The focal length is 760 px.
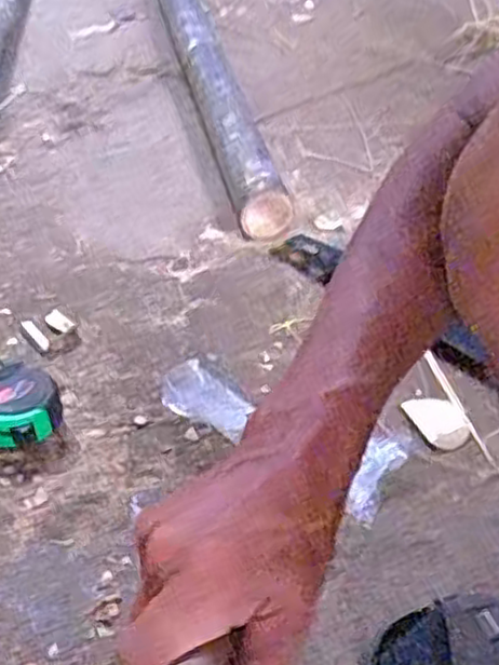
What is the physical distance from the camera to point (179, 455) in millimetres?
684

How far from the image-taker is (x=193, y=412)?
0.708 metres

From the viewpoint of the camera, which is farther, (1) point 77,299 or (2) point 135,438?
(1) point 77,299

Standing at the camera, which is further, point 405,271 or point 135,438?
point 135,438

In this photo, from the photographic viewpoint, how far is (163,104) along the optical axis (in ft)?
3.945

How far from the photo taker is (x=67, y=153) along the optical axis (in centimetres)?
109.1

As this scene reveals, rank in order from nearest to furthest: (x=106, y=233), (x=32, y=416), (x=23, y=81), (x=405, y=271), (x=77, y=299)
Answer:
(x=405, y=271) < (x=32, y=416) < (x=77, y=299) < (x=106, y=233) < (x=23, y=81)

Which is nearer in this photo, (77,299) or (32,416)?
(32,416)

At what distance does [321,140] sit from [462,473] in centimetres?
62.3

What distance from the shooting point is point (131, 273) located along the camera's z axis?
892 mm

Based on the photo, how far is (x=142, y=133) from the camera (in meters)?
1.142

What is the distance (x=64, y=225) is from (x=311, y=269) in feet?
1.016

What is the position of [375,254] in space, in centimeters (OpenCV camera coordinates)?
(6.4, -3.9, 43.3)

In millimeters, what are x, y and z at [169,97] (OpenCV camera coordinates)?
(-129, -350, 1211)

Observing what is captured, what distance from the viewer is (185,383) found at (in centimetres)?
74.3

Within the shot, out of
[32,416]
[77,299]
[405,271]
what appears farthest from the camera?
[77,299]

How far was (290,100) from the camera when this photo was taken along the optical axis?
1267mm

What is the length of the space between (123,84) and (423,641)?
40.62 inches

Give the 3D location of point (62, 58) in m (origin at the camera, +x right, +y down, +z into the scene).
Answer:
(-0.324, -0.460, 1.335)

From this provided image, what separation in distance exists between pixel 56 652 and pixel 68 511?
0.132 m

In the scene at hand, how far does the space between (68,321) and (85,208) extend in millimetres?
233

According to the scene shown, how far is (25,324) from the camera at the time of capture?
31.09 inches

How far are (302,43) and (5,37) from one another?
510mm
